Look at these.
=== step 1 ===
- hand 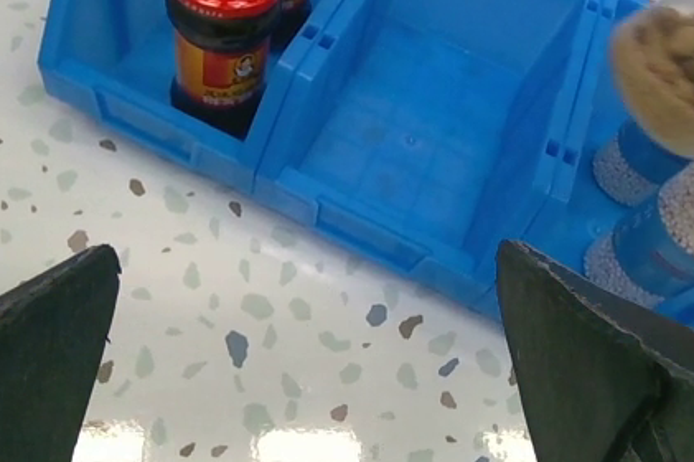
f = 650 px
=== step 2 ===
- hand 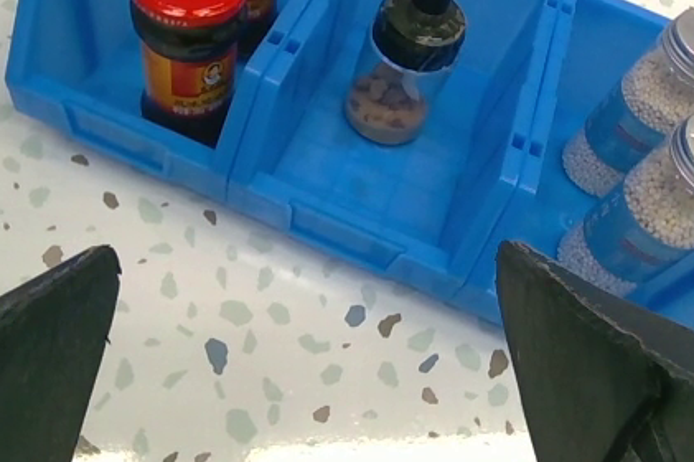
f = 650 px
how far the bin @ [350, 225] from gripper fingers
0.236m.

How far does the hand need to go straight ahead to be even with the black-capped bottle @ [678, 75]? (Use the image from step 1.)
0.100m.

